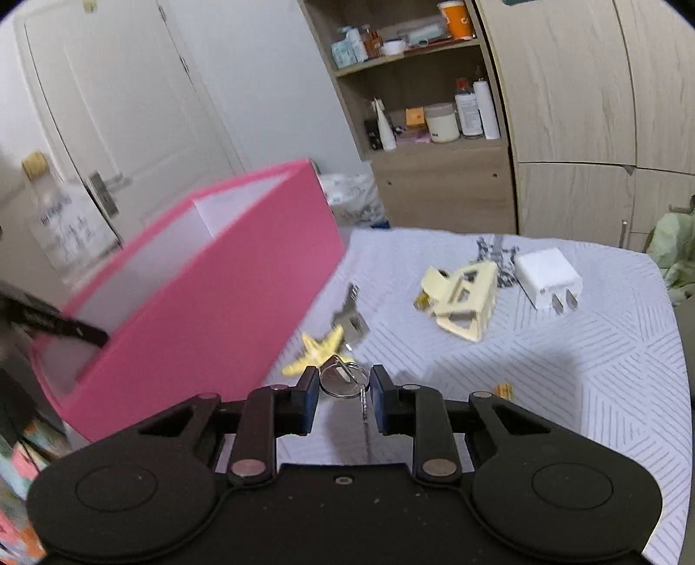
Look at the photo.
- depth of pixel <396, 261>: 31 centimetres
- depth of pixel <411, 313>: 25 centimetres
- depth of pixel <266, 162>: 160 centimetres
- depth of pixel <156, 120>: 114 centimetres
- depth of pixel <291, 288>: 27 centimetres
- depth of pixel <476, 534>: 4 centimetres
